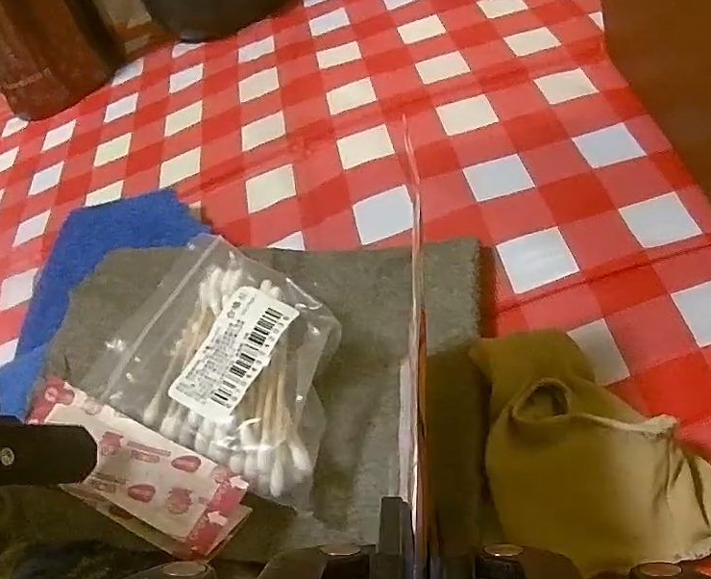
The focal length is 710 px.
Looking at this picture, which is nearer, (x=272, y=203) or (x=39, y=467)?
(x=39, y=467)

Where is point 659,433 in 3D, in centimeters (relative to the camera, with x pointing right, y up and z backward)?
(8.8, -4.1, -19.1)

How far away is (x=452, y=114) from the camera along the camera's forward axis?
1.185 ft

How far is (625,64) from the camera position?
12.88 inches

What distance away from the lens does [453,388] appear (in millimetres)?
239

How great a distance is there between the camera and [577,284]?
0.266 m

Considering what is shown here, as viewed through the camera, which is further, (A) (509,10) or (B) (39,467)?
(A) (509,10)

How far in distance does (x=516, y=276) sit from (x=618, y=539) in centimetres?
12.1

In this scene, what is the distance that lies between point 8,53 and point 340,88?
0.942 feet

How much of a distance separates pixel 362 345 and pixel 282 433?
0.173 ft

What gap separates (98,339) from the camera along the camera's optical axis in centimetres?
27.8

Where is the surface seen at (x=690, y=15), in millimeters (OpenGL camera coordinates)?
(117, 101, -224)

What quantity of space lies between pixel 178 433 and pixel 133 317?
0.063m

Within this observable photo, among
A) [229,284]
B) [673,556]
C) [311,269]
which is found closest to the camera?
[673,556]

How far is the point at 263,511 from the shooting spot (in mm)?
230

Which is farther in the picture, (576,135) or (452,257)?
(576,135)

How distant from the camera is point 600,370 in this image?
0.781 feet

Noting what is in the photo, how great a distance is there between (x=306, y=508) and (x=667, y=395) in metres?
0.126

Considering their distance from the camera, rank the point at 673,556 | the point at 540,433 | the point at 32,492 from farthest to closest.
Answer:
the point at 32,492 > the point at 540,433 > the point at 673,556

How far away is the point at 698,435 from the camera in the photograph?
21.0 cm

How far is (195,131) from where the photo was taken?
17.24 inches

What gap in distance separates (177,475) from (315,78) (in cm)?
27.9

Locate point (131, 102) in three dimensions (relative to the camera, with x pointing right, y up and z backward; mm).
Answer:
(-166, 139, -498)
